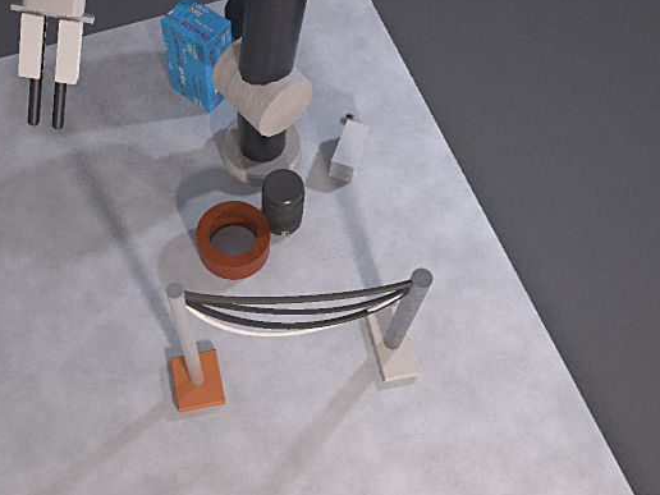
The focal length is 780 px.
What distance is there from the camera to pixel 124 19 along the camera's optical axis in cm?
218.2

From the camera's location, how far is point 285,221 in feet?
3.930

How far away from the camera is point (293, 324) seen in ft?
3.289

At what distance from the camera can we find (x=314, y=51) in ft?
4.636

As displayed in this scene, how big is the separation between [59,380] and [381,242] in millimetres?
539

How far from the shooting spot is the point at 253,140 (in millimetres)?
1206

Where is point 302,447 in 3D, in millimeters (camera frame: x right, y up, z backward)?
(-39, -283, -1101)

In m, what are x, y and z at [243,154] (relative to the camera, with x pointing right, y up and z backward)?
(-0.141, 0.152, -1.260)

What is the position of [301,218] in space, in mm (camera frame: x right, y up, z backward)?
(-46, 46, -1227)

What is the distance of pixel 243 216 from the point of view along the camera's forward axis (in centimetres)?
121.3

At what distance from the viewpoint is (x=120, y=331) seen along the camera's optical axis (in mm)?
1152

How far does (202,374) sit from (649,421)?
114.7 cm

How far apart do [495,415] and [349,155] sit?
458mm

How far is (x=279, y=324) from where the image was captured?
0.990m

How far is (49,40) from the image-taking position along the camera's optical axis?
2130mm

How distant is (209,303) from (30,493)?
1.404 feet

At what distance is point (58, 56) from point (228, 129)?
0.481 meters
